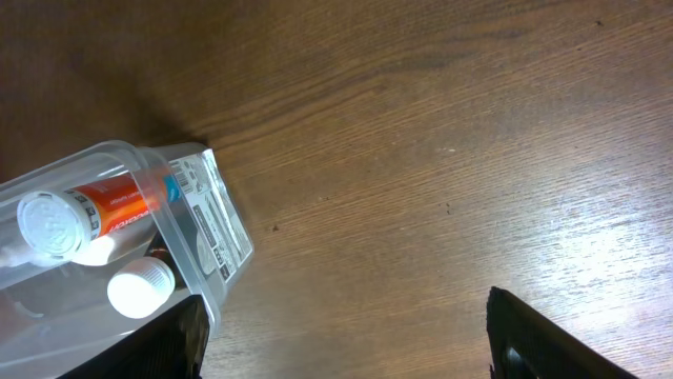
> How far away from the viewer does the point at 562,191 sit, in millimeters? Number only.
247
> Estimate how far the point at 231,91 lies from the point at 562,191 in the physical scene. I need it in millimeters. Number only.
259
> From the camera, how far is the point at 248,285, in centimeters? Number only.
31.1
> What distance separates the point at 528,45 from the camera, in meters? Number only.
0.226
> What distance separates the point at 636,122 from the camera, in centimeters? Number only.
22.7
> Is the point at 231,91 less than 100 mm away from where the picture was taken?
no
